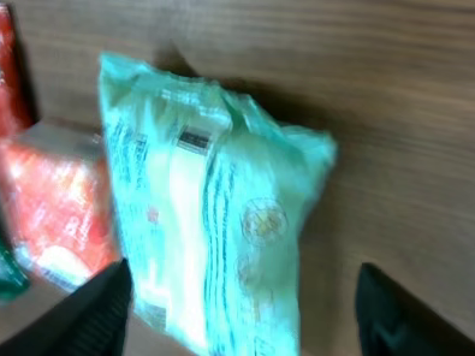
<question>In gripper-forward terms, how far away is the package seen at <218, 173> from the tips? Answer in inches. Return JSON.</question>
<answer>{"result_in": 0.8}</answer>
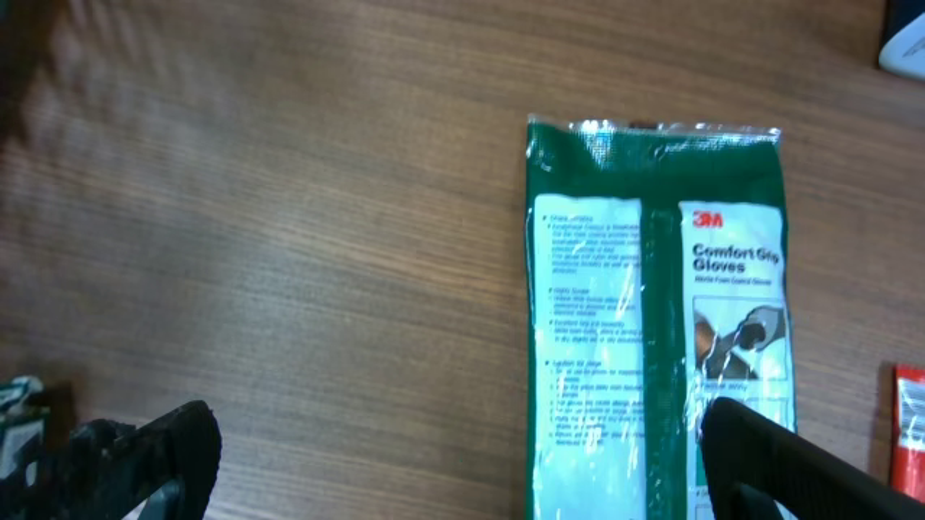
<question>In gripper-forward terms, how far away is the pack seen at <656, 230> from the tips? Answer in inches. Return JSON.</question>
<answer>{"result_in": 5.7}</answer>
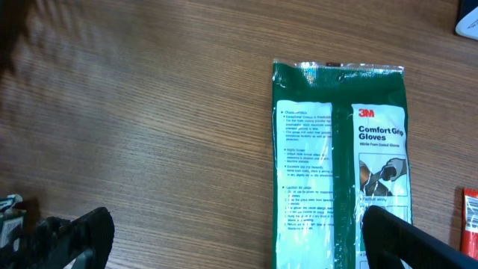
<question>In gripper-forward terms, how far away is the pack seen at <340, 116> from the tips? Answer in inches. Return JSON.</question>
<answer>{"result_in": 5.8}</answer>
